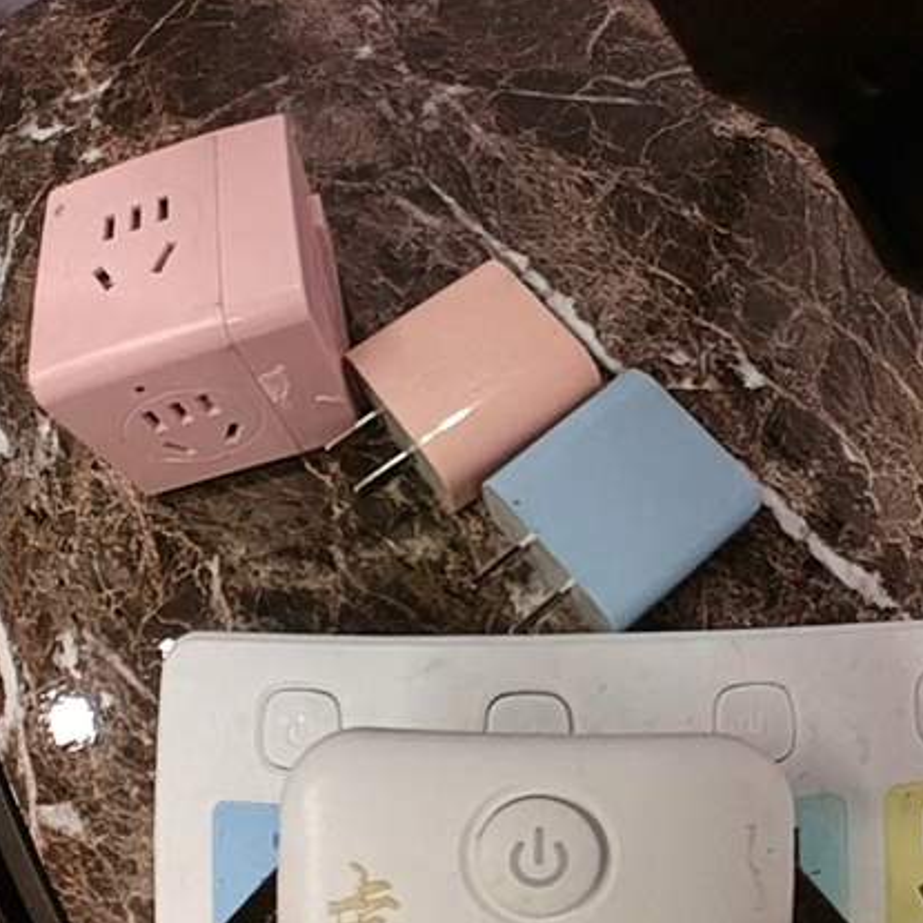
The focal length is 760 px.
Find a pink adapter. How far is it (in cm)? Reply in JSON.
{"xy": [470, 383], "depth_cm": 14.8}
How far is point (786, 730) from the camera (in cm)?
12.3
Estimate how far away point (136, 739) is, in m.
0.145
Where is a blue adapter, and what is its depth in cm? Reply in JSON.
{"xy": [626, 494], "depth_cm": 14.3}
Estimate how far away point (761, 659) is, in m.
0.128
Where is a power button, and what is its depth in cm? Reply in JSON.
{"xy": [537, 875], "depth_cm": 6.3}
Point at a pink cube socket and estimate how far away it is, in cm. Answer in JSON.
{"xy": [179, 305], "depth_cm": 12.1}
